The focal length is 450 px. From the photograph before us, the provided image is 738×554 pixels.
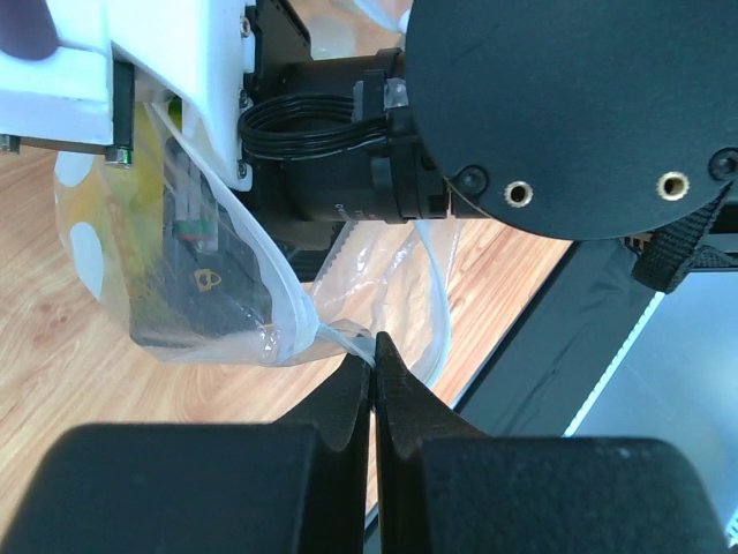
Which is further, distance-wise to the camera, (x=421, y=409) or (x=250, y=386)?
(x=250, y=386)

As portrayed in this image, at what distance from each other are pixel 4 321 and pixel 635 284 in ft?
1.698

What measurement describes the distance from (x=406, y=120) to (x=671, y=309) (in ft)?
1.562

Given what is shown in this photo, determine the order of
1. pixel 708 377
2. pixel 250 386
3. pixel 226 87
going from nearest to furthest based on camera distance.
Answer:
pixel 226 87, pixel 250 386, pixel 708 377

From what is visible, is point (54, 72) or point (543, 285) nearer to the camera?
point (54, 72)

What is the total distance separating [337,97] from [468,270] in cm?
26.0

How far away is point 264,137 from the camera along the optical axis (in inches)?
5.06

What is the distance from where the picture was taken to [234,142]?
0.128 metres

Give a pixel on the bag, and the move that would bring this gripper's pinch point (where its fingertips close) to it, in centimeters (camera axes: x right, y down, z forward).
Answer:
(173, 266), offset (-5.7, -2.5, -2.0)

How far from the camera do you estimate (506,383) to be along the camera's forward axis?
40.4 cm

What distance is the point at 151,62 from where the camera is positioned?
0.280ft

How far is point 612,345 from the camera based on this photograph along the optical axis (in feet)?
1.478

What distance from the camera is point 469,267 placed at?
0.377 meters

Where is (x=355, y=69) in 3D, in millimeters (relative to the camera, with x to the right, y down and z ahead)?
(-7, -67, 142)

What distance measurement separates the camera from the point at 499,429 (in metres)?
0.406

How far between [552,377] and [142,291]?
0.385 m

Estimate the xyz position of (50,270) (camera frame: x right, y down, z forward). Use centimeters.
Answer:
(-19.2, -0.6, 26.1)

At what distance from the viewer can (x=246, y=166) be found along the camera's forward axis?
0.133 metres
